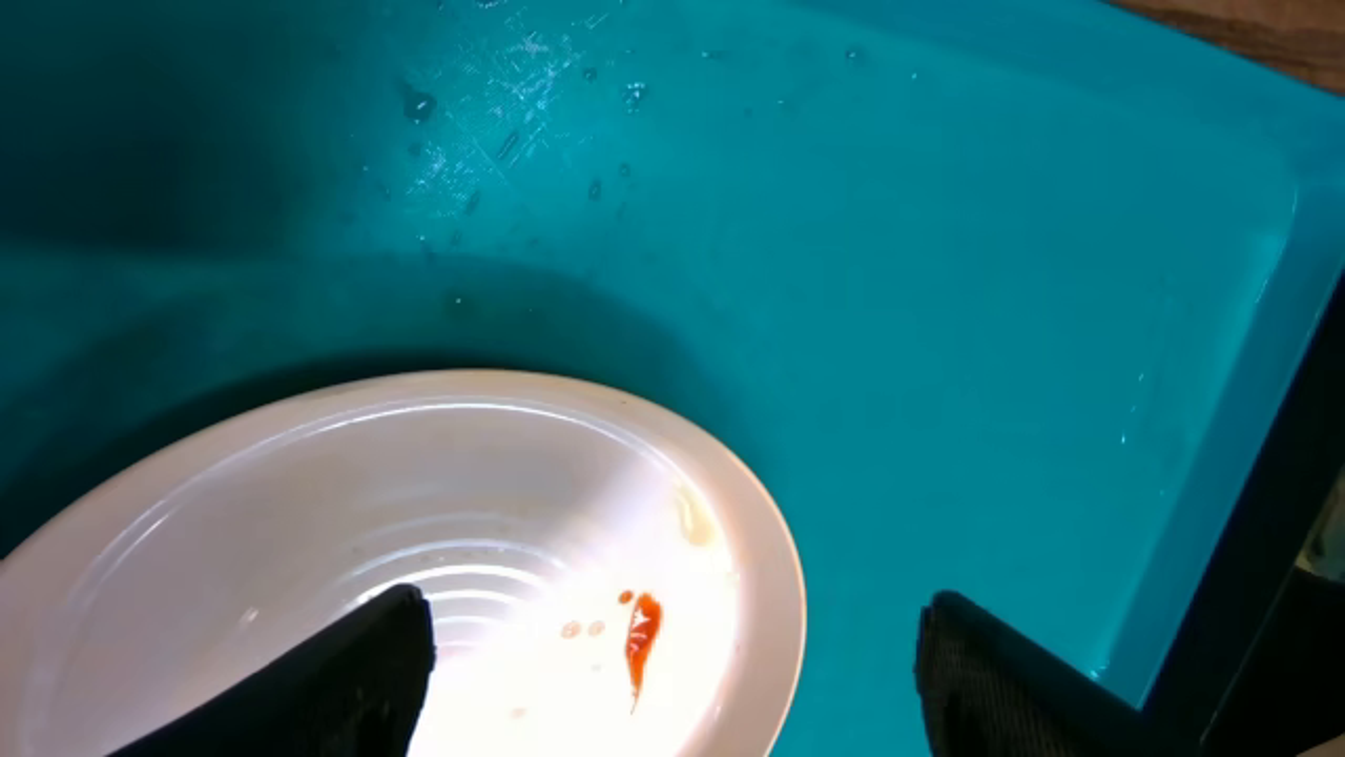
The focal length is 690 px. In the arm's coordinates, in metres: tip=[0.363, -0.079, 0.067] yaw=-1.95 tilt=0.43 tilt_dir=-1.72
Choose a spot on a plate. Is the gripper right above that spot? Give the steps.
Plate: at (276, 528)
Going straight down, the gripper lands at: (553, 437)
Offset right in the picture ≈ -0.057 m
Offset up in the picture ≈ -0.011 m
Picture right, in the arm's axes = (cos(yaw), sin(yaw)) = (cos(-1.95), sin(-1.95)) = (-0.370, -0.929)
Picture up, in the arm's axes = (-sin(yaw), cos(yaw)) = (0.929, -0.370)
Move = offset right × picture right + offset up × picture up = -0.057 × (-0.370, -0.929) + (-0.011) × (0.929, -0.370) = (0.011, 0.057) m
Target = tip + move = (0.363, -0.079) + (0.011, 0.057) = (0.374, -0.022) m
Distance to move = √(0.011² + 0.057²) = 0.058 m
Lined up (within 0.02 m)? 0.058 ≥ 0.02, so no
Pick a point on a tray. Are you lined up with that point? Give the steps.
Tray: at (946, 316)
Going straight down, the gripper lands at: (553, 437)
Offset right in the picture ≈ 0.120 m
Offset up in the picture ≈ 0.013 m
Picture right, in the arm's axes = (cos(yaw), sin(yaw)) = (cos(-1.95), sin(-1.95)) = (-0.370, -0.929)
Picture up, in the arm's axes = (-sin(yaw), cos(yaw)) = (0.929, -0.370)
Move = offset right × picture right + offset up × picture up = 0.120 × (-0.370, -0.929) + 0.013 × (0.929, -0.370) = (-0.032, -0.116) m
Target = tip + move = (0.363, -0.079) + (-0.032, -0.116) = (0.331, -0.195) m
Distance to move = √((-0.032)² + (-0.116)²) = 0.120 m
Lined up (within 0.02 m)? 0.120 ≥ 0.02, so no
